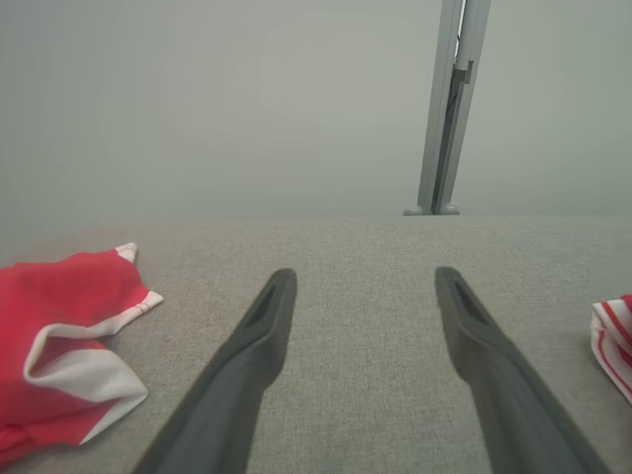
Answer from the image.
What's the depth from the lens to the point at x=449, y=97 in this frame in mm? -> 584
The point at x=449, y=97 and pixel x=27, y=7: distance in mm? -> 657
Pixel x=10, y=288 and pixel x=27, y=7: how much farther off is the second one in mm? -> 372
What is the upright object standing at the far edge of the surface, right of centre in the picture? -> It is a grey metal post.
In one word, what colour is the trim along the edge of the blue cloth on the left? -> White; the cloth is red.
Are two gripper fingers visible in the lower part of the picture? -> Yes, two are visible.
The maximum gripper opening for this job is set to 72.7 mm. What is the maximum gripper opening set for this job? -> The maximum gripper opening is set to 72.7 mm.
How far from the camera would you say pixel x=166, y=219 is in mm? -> 741
